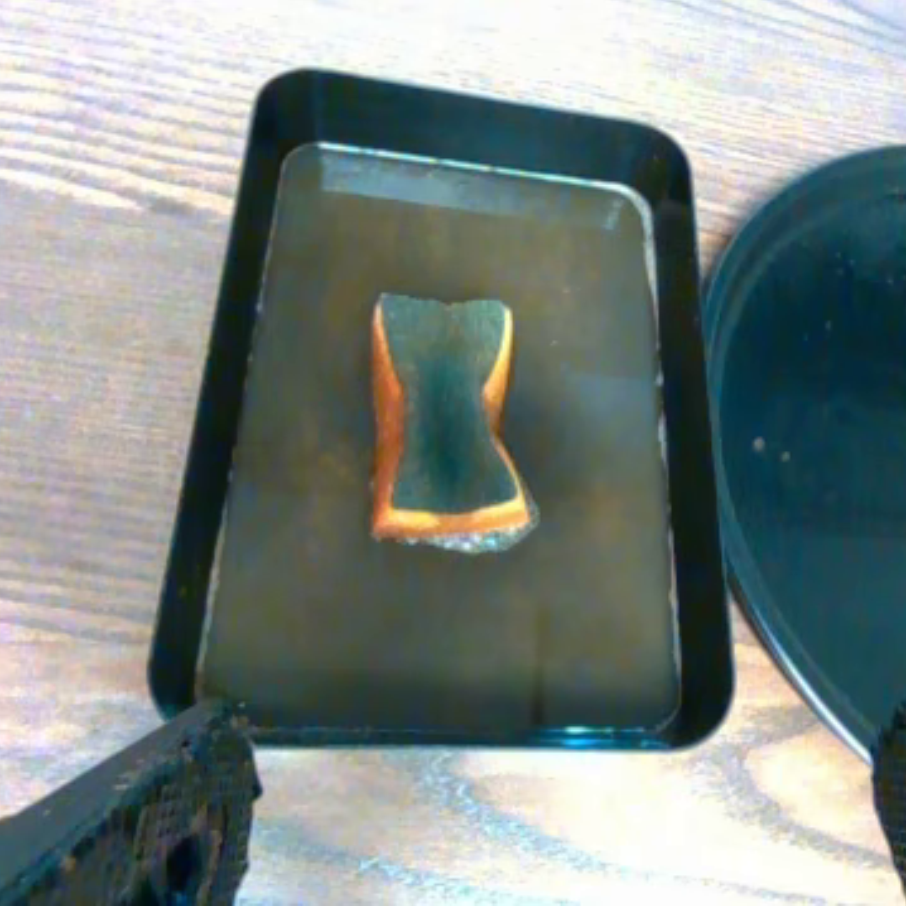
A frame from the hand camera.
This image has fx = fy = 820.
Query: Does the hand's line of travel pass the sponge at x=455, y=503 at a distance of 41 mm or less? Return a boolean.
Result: false
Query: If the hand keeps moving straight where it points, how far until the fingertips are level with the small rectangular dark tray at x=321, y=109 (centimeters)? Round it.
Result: 32 cm
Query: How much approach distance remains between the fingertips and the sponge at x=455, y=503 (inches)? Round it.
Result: 7 in
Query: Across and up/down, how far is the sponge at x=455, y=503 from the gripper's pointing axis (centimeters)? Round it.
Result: left by 4 cm / down by 7 cm
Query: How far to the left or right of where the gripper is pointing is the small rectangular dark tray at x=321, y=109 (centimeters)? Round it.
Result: left by 11 cm
